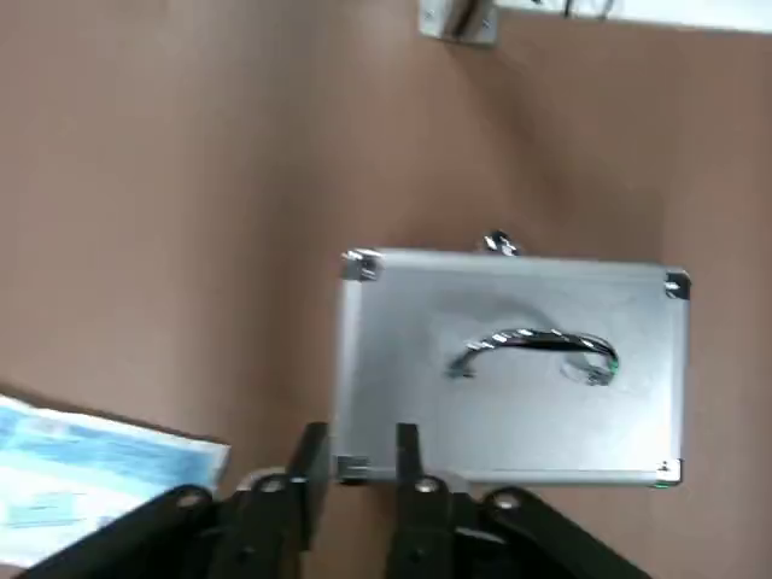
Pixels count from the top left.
To reach the case at pixel [534, 368], the hand has to go right.
To reach the chrome handle at pixel [550, 340], the hand has to go right.
The gripper's remaining advance to be level with the case at pixel [534, 368] is 16 cm.
Along where the gripper points, the separation between its tips and the chrome handle at pixel [550, 340] is 15 cm.
